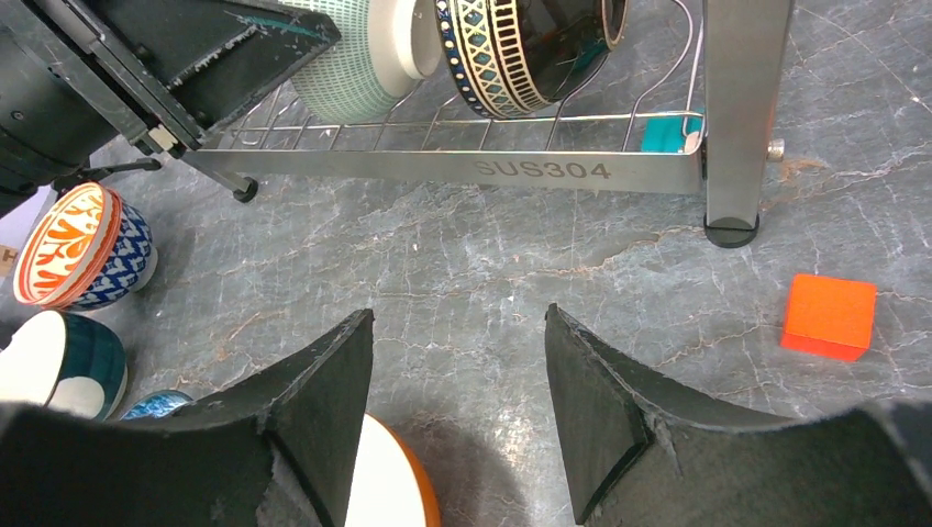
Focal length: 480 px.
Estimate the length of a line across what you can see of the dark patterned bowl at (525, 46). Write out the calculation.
Actual size ≈ 6.8 cm
Edge pixels: (446, 59), (599, 59)
Size in pixels = 599 - 446 = 153 px
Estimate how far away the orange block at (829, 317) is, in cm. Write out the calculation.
Actual size ≈ 3.1 cm
Edge pixels: (823, 355), (836, 278)
Size in pixels = sqrt((836 - 823)^2 + (355 - 278)^2) = 78 px
Depth = focal length * actual size / size in pixels = 480 * 3.1 / 78 = 19.1 cm
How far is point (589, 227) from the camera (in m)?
0.261
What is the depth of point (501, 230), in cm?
28.6
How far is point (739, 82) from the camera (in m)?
0.138
